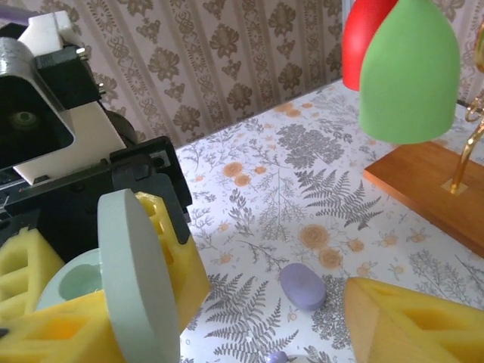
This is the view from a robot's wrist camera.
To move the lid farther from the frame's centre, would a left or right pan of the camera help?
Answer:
Right
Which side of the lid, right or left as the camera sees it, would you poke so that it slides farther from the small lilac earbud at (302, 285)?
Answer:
Right
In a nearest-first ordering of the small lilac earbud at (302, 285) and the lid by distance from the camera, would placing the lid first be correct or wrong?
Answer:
Correct
